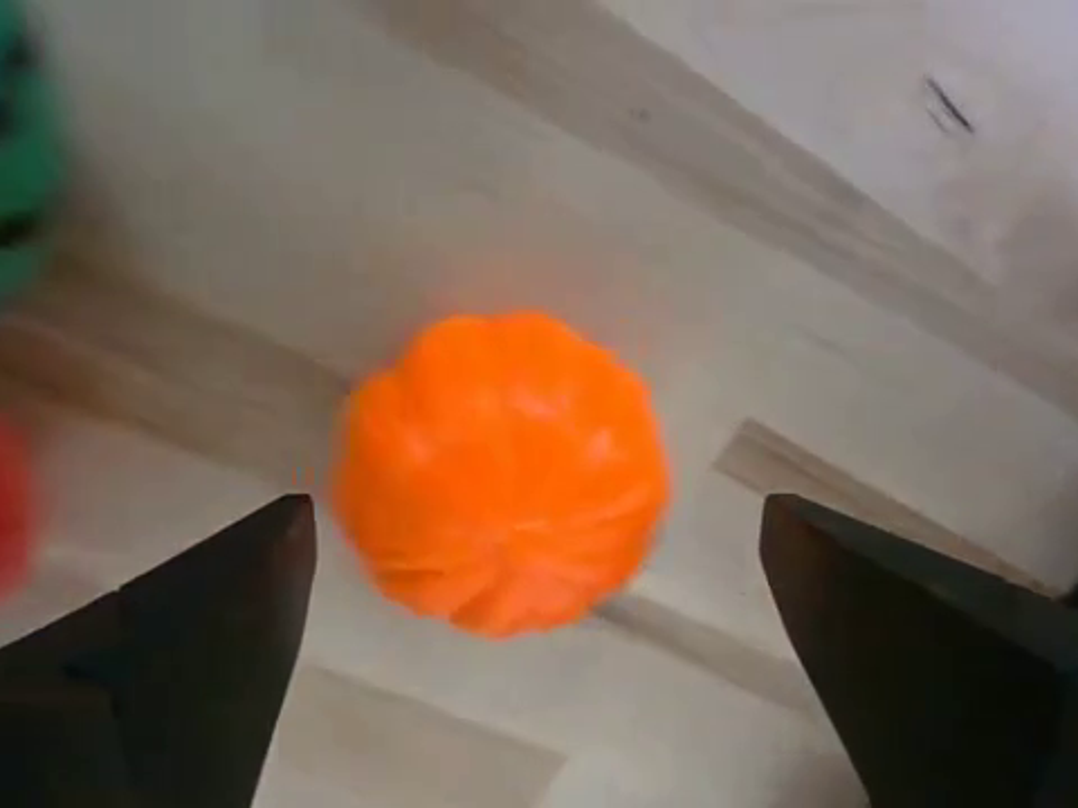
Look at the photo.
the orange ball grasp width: 48 mm
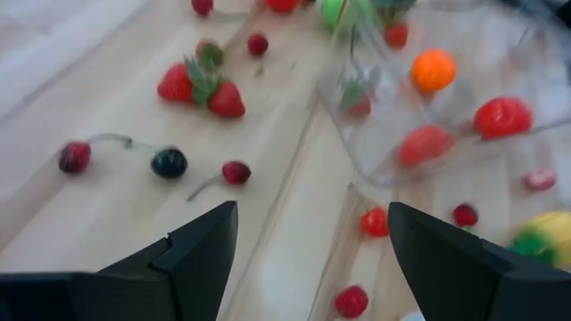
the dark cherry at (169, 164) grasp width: 23 mm
